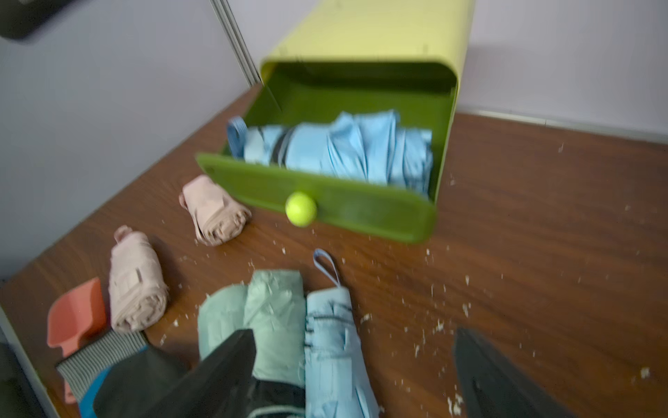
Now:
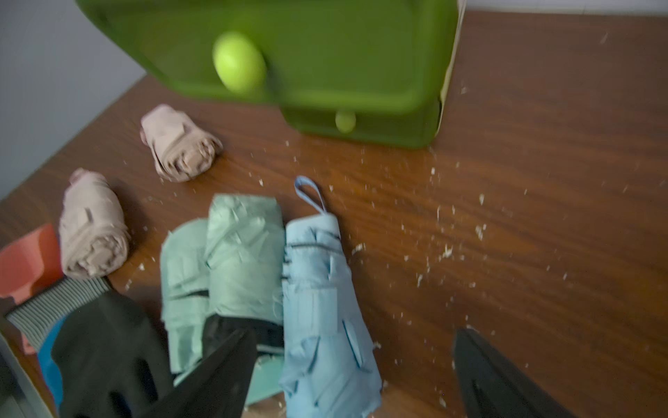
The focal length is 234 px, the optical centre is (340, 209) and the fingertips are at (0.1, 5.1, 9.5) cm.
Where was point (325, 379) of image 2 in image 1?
out of view
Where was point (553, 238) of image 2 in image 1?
[524, 319]
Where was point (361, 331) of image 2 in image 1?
[370, 397]
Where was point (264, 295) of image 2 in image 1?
[291, 360]
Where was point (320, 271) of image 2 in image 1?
[337, 342]
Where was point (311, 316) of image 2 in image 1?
[331, 383]
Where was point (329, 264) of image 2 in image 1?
[344, 335]
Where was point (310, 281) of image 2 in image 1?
[329, 351]
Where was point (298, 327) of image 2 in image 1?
[320, 392]
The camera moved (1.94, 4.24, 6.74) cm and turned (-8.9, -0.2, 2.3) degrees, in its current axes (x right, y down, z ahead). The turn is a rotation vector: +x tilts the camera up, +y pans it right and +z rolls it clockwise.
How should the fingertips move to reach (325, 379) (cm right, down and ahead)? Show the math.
In image 1: out of view, so can't triangulate
Depth: about 16.3 cm
Right of the camera: about -1.0 cm
Down from the camera: about 11.0 cm
From the fingertips = (right, down, depth) - fingertips = (-1.0, 11.0, 16.3) - (0.1, 5.1, 9.5) = (-1.1, 5.9, 6.8) cm
Between the fingers? no
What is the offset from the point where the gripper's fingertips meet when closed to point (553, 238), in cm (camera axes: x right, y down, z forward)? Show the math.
In image 1: (524, 319)
Lens distortion: small
Without the rotation = (524, 319) rotated by (8.9, 0.2, -2.3) degrees = (518, 271)
Disparity in x = 518 - 553 = -35 px
Pixels from centre = 518 - 340 = 178 px
Depth = (focal length * move right - pixels from centre * move ahead) / disparity = (234 * 1.94 - 178 * 6.74) / (-35) = (453.96 - 1199.72) / (-35) = -745.76 / (-35) = 21.3 cm
Right of the camera: about 19.4 cm
Down from the camera: about 2.4 cm
From the fingertips = (right, down, depth) - fingertips = (19.4, 2.4, 21.3) - (0.1, 5.1, 9.5) = (19.3, -2.7, 11.8) cm
Between the fingers? no
